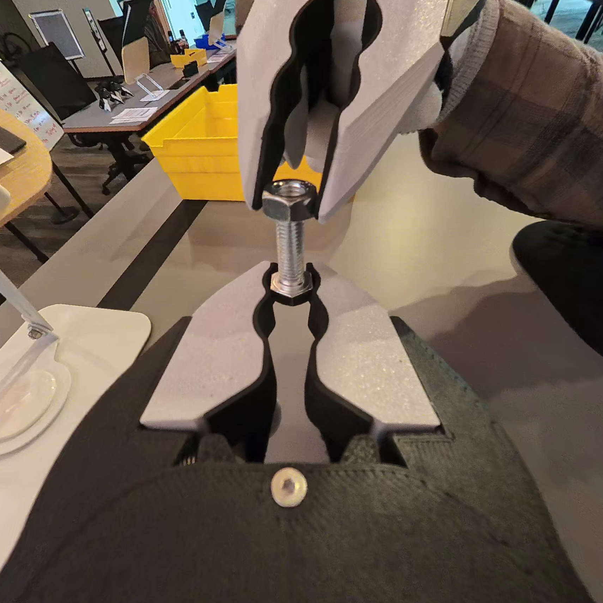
- Depth reading at the surface at (49, 81)? [inches]
- 83.8 inches
- Estimate depth: the surface at (7, 412). [inches]
- 10.0 inches
- Need to know if the surface at (509, 534) is further from the camera than the surface at (8, 266). Return a boolean.
- false
- From this vantage point, how far off is the surface at (81, 324)? [inches]
- 12.5 inches
- Could you estimate how far the surface at (99, 384) is from the camera? [inches]
- 10.6 inches
- Depth estimate for the surface at (189, 173), please. [inches]
- 15.9 inches
- If you measured straight from the surface at (509, 534) to the surface at (81, 324) with a ruler, what would you get? [inches]
- 15.4 inches
- The surface at (7, 412) is how far from the surface at (8, 266)? [inches]
- 111.9 inches
